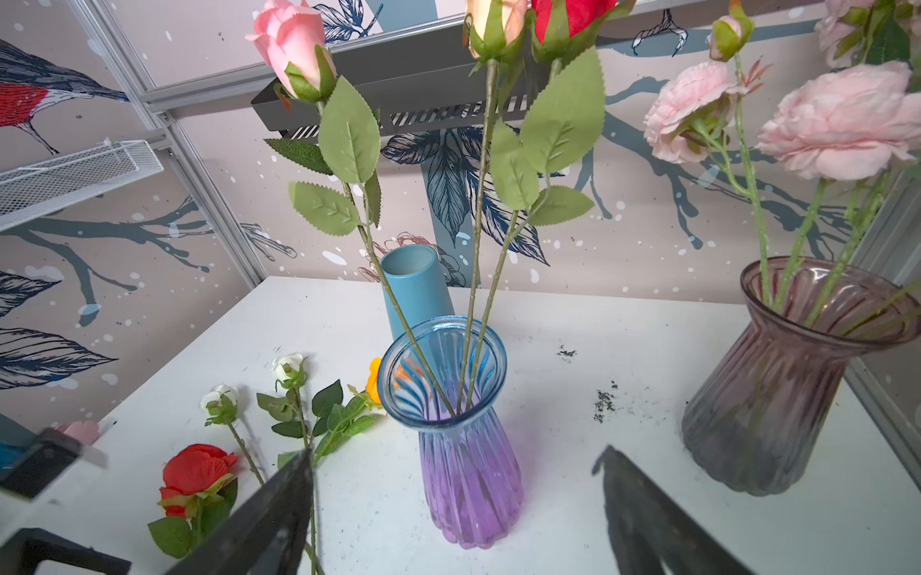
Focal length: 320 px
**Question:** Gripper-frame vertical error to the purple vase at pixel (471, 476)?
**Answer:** 0.170 meters down

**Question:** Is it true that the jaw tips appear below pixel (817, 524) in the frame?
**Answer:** no

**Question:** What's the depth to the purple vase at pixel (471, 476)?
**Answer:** 0.270 meters

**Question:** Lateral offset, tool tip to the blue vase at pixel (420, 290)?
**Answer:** 0.040 meters to the left

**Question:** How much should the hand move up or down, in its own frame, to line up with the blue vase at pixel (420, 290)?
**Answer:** 0.085 meters down

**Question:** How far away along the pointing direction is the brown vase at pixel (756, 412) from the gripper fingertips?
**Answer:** 0.149 meters

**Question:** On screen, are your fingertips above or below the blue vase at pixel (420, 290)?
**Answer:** below

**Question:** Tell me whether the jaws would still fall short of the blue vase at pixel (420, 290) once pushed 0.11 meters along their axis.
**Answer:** yes

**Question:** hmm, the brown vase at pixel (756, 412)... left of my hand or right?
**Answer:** right

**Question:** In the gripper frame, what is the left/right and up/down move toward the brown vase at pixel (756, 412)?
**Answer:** 0.274 meters to the right; 0.144 meters down

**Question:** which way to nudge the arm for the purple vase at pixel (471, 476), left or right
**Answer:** right

